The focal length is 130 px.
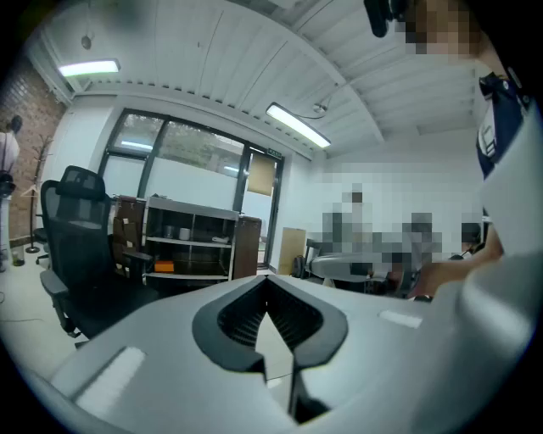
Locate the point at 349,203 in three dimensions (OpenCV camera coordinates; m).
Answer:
(1.527, -0.252, 2.206)

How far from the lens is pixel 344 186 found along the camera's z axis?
2352 mm

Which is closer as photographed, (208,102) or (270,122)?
(208,102)

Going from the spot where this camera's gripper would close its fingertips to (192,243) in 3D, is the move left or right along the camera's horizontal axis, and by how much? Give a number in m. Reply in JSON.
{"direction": "left", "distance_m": 0.698}

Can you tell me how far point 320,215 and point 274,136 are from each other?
1.871 meters

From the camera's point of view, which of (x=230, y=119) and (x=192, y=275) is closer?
(x=192, y=275)

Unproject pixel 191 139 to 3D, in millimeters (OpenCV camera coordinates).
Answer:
(-1392, -1371, 1880)

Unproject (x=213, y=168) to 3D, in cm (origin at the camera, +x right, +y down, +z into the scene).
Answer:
(-101.0, -86.4, 212.4)

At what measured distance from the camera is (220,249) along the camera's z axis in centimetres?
167.5

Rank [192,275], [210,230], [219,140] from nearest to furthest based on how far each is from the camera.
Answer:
[192,275] < [210,230] < [219,140]

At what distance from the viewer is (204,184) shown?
206.2 cm

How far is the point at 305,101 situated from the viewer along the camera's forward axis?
1.529 m

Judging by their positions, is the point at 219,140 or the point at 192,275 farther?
the point at 219,140

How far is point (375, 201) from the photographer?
5.966 feet

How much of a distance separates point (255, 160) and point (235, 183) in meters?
0.658

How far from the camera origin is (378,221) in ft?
5.678

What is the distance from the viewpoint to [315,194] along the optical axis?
2.866m

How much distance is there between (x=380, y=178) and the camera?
5.826 feet

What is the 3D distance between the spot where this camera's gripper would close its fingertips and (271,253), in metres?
2.798

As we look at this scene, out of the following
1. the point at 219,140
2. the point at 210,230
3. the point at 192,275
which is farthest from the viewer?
the point at 219,140

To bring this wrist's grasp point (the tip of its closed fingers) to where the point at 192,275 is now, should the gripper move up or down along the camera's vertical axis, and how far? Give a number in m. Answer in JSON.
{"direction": "down", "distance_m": 0.527}

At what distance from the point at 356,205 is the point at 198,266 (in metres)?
2.666

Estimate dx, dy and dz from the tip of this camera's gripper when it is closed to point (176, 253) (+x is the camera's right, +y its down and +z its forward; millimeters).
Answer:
(-1136, 407, 1225)

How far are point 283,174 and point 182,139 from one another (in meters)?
2.134

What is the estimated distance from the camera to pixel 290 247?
2.191 meters

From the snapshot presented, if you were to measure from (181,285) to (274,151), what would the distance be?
9.903 feet

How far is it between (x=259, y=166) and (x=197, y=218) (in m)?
1.659
